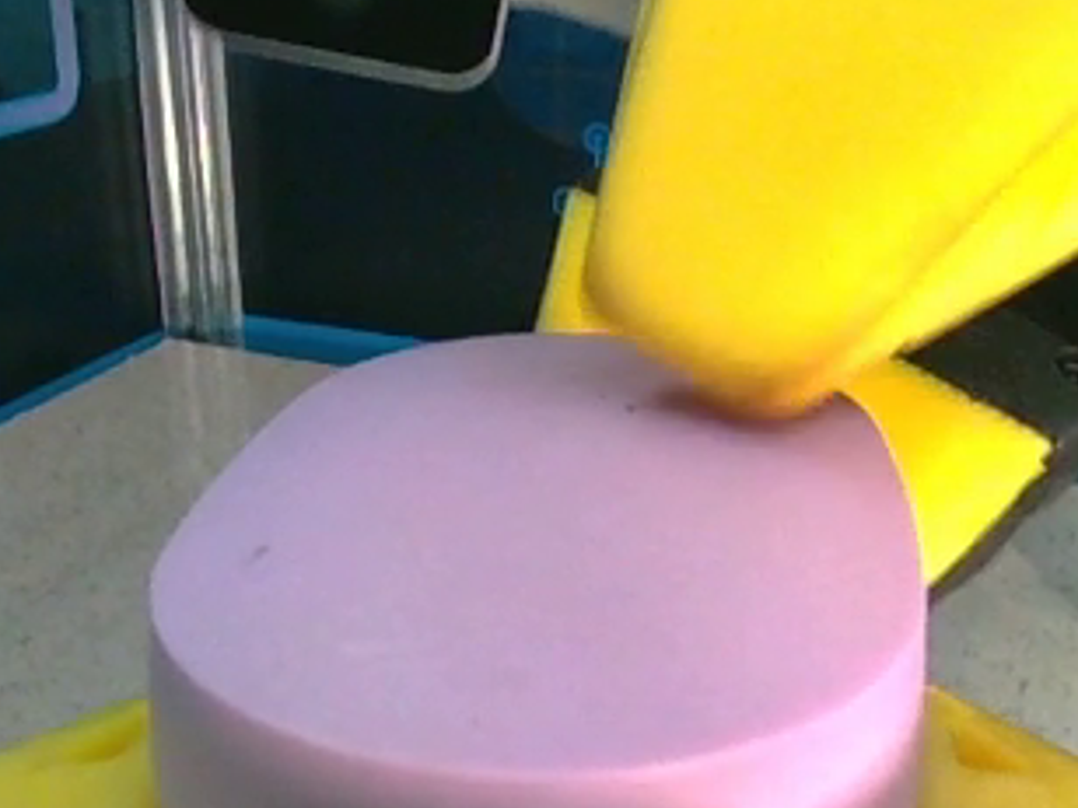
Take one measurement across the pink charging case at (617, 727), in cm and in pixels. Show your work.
Actual span ≈ 3.5 cm
Endpoints: (155, 727), (922, 727)
Apparent span = 922 - 155 = 767 px
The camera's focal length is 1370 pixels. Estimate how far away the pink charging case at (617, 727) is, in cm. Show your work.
Distance from the camera = focal length × actual span / apparent span = 1370 × 3.5 / 767 = 6.3 cm
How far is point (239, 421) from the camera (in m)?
0.718
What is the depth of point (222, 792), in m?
0.058
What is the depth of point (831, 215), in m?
0.078
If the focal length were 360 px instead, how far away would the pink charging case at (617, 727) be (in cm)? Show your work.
Distance from the camera = focal length × actual span / apparent span = 360 × 3.5 / 767 = 1.6 cm
